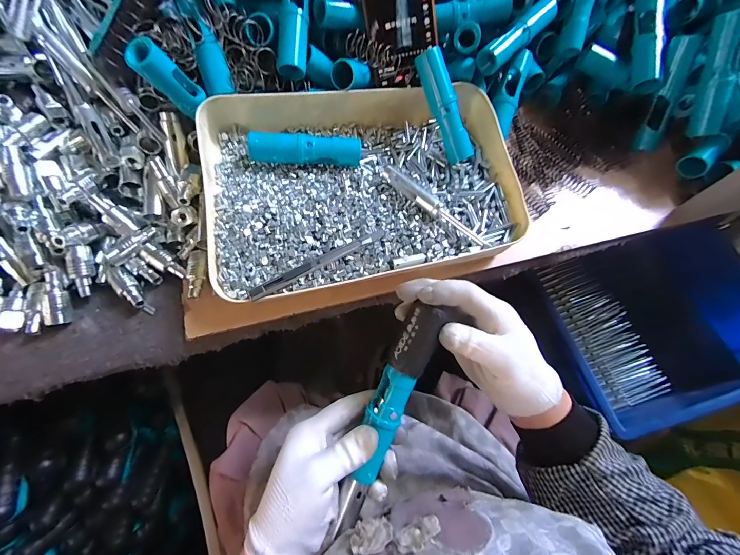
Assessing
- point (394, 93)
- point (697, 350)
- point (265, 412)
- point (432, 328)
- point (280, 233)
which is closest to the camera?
point (432, 328)

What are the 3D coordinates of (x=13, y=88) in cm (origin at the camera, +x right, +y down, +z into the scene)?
(-40.1, -21.3, 37.2)

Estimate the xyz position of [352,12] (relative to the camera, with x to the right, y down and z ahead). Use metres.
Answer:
(-0.019, -0.288, 0.360)

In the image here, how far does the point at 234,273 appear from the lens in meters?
0.317

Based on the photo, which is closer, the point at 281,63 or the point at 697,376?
the point at 281,63

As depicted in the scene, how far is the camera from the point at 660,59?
1.266 ft

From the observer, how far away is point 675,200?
0.418 metres

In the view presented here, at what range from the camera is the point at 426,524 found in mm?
252

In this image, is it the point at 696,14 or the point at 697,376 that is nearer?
the point at 696,14

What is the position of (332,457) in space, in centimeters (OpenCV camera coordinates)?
(-3.0, 14.4, 26.4)

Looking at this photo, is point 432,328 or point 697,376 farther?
point 697,376

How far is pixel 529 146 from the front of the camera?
17.32 inches

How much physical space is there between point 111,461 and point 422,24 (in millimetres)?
706

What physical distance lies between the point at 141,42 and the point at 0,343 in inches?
12.73

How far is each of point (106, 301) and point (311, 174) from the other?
257mm

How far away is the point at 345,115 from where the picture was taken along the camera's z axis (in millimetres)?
402

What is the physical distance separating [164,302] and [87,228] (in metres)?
0.107

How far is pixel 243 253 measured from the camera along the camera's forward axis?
0.322 metres

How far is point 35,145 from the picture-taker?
0.353m

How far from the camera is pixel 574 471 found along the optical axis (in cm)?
28.2

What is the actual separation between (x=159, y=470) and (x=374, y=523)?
43.1cm

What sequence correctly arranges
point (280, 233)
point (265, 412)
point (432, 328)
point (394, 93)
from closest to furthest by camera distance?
1. point (432, 328)
2. point (280, 233)
3. point (394, 93)
4. point (265, 412)

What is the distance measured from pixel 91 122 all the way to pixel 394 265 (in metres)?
0.348
